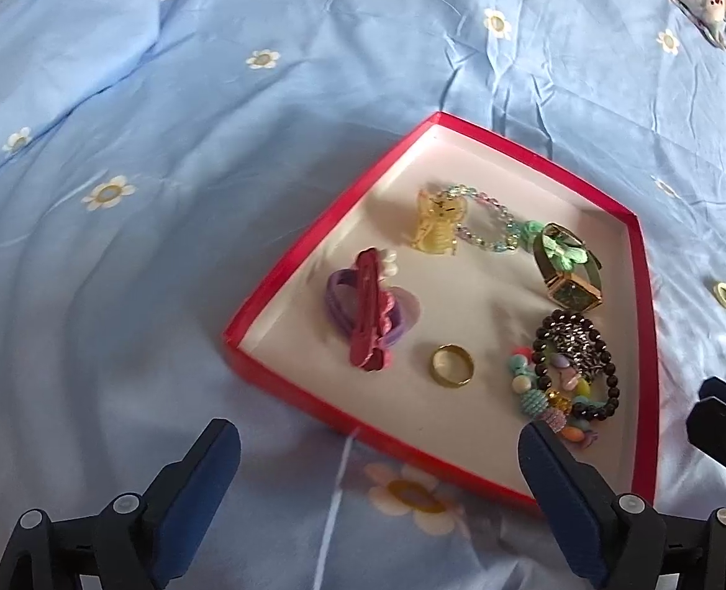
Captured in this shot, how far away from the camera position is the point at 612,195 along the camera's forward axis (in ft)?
1.126

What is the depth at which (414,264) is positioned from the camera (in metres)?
0.226

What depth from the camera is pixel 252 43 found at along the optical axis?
46.1 cm

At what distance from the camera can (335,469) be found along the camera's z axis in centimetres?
13.6

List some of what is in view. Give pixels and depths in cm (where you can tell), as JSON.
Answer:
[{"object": "red tray", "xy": [297, 387], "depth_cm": 14.2}, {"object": "gold ring", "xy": [451, 365]}, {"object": "blue bedsheet", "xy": [149, 161], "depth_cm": 30.0}]

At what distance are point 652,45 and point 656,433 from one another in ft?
2.040

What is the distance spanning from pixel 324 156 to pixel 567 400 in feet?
0.849

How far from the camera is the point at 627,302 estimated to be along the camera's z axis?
236mm

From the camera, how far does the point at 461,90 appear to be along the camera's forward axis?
1.446ft

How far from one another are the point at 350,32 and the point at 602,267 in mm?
441

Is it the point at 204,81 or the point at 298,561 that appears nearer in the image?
the point at 298,561

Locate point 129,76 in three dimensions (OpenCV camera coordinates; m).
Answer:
(-0.366, -0.347, 0.445)

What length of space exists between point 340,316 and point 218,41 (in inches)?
21.09

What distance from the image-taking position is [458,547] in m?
0.114

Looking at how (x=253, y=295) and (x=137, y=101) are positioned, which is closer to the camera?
(x=253, y=295)

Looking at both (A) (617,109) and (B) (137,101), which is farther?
(A) (617,109)

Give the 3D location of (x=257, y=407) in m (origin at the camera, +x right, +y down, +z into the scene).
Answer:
(-0.045, 0.047, 0.153)

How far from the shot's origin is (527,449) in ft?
0.310
